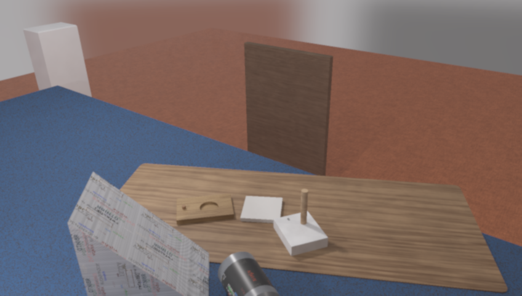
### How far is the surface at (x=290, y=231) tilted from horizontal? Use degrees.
Around 0 deg

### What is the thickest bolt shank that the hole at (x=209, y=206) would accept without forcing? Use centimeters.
Around 3 centimetres

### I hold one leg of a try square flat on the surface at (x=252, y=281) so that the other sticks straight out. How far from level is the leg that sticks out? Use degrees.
Around 86 deg

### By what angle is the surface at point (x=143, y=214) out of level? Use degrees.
Around 47 deg

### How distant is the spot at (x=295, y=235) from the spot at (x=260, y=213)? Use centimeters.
Around 10 centimetres

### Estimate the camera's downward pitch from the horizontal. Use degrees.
Around 27 deg

